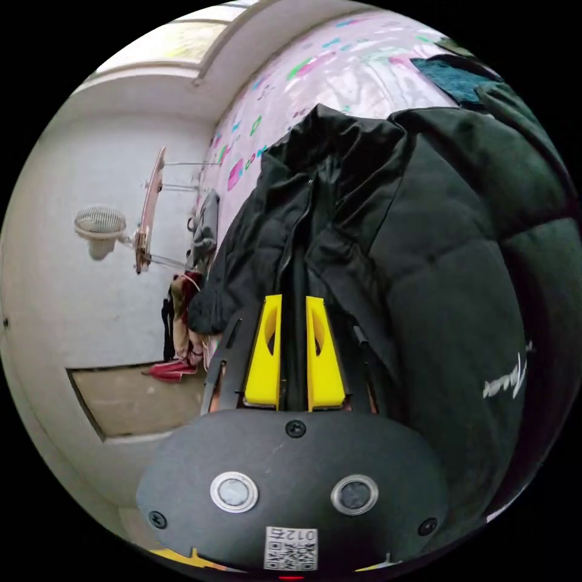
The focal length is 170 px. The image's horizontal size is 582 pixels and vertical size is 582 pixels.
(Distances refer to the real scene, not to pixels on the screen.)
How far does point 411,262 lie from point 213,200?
0.870m

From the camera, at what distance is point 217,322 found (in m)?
0.496

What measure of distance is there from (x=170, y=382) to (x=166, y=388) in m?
0.085

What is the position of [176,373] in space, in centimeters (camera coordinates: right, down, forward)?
(-111.6, 73.6, 132.0)

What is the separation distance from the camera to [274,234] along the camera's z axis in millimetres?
286

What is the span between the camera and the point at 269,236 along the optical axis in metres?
0.296

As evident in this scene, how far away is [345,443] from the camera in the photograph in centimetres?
3.9

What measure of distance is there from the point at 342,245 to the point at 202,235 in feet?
2.306

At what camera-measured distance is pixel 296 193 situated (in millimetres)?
254

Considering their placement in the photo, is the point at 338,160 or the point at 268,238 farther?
the point at 268,238

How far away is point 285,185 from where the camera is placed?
260mm

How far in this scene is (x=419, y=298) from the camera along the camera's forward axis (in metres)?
0.101

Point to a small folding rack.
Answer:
[148,212]

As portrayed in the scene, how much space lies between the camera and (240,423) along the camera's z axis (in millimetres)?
44

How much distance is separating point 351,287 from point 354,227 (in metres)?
0.071

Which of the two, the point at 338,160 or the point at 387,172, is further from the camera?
the point at 338,160

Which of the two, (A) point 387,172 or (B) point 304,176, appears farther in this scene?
(B) point 304,176

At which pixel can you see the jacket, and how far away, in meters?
(436,254), 0.090 meters

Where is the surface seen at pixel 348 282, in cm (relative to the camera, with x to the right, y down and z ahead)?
(6.9, -1.8, 20.1)

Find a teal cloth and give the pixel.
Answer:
(454, 76)
